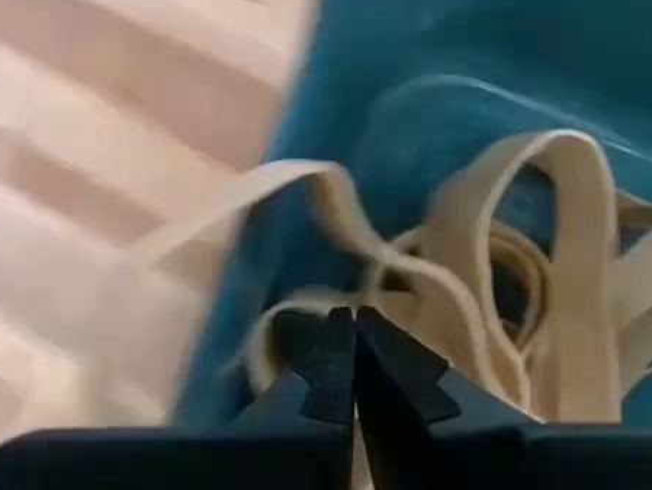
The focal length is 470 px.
How far away from the viewer does point (92, 117) sit? Give it in centimeters. Answer in JSON. Answer: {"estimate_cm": 16.4}
Estimate the real-world distance between point (609, 127) and point (92, 117). Give it in centimeters. Answer in JSON. Answer: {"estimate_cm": 18.3}
What's the range from the camera to point (609, 127)? Give it in centimeters. Answer in JSON. Answer: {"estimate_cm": 16.9}
Find the distance between point (639, 284) and point (369, 208). Give it in centimeters. Answer in JSON. Answer: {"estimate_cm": 8.7}
Depth of point (134, 276) from the viewer? Give it in centimeters. Answer in JSON. Answer: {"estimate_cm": 16.6}
